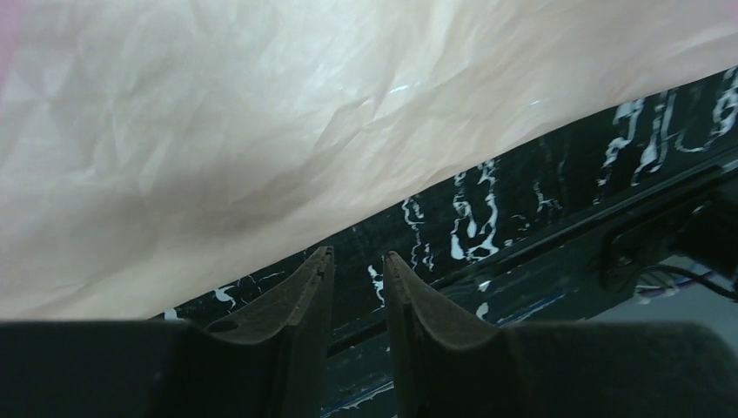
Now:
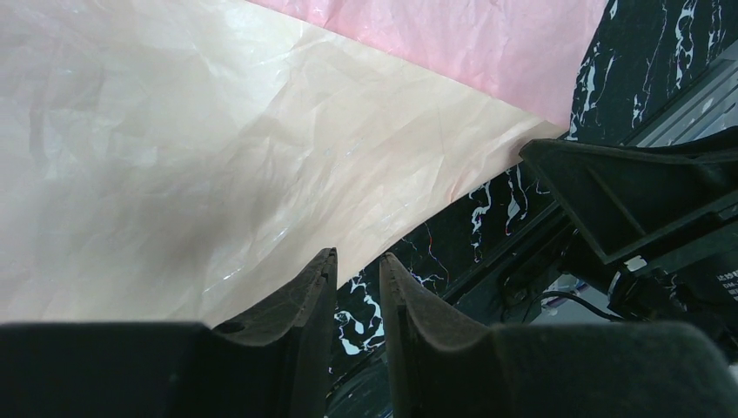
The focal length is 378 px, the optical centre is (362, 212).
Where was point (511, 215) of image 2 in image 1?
[644, 162]
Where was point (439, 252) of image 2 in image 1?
[567, 174]
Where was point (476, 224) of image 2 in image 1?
[610, 157]
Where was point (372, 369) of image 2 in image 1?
[465, 286]
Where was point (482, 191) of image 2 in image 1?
[628, 120]
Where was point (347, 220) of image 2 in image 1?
[514, 84]
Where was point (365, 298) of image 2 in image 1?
[488, 196]
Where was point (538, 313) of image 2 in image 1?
[631, 294]
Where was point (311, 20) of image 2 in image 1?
out of view
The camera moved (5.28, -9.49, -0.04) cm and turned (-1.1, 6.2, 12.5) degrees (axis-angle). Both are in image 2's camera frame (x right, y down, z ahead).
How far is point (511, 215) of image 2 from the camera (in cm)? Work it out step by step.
Match in image 1: (644, 162)
Lens distortion: small
Without the rotation = (644, 162) rotated by (1.1, -6.2, -12.5) degrees = (569, 106)
Disparity in y = 106 - 215 = -109 px
Pixels from centre = 106 - 212 = -106 px
Depth = (focal length * move down - pixels from centre * move ahead) / disparity = (378 * (-9.49) - (-106) * (-0.04)) / (-109) = (-3587.22 - 4.24) / (-109) = -3591.46 / (-109) = 32.9 cm
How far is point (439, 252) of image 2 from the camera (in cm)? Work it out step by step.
Match in image 1: (567, 174)
Lens distortion: small
Without the rotation = (567, 174) rotated by (1.1, -6.2, -12.5) degrees = (505, 132)
Disparity in y = 132 - 252 = -120 px
Pixels from centre = 132 - 212 = -80 px
Depth = (focal length * move down - pixels from centre * move ahead) / disparity = (378 * (-9.49) - (-80) * (-0.04)) / (-120) = (-3587.22 - 3.2) / (-120) = -3590.42 / (-120) = 29.9 cm
